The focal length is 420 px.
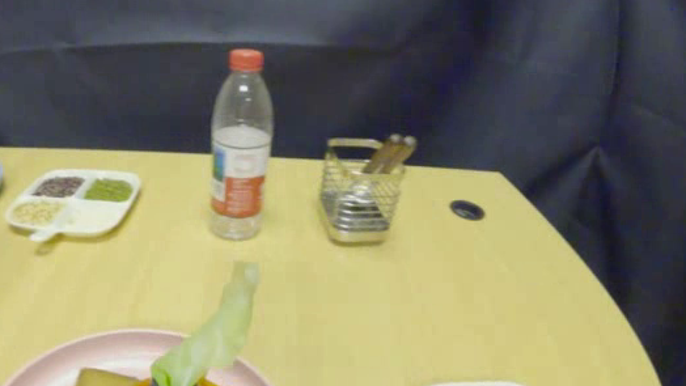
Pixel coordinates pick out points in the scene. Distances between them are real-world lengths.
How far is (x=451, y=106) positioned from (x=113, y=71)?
687 millimetres

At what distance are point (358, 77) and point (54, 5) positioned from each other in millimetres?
610

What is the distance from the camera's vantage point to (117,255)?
39.6 centimetres

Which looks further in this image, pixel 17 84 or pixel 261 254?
pixel 17 84

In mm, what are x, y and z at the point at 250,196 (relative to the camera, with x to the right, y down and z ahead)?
(-100, 5, 451)

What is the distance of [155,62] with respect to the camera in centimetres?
69.1

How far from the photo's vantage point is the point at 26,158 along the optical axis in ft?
1.84

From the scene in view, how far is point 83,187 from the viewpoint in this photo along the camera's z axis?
48.4 cm

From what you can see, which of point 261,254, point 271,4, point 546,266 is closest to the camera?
point 261,254

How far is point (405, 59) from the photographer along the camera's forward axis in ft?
2.64

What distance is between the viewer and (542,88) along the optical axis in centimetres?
86.2

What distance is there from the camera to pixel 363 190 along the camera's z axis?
48.6cm

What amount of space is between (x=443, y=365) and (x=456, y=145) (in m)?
0.65

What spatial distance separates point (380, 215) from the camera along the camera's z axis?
0.51 meters

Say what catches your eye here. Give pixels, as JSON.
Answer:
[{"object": "wire basket", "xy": [364, 191]}, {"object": "water bottle", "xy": [241, 147]}, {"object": "pale green leaf", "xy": [210, 338]}]

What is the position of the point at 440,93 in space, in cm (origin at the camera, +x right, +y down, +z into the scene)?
(21.7, -23.1, 85.3)

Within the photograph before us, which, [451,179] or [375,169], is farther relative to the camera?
[451,179]

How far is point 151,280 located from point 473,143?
760 mm
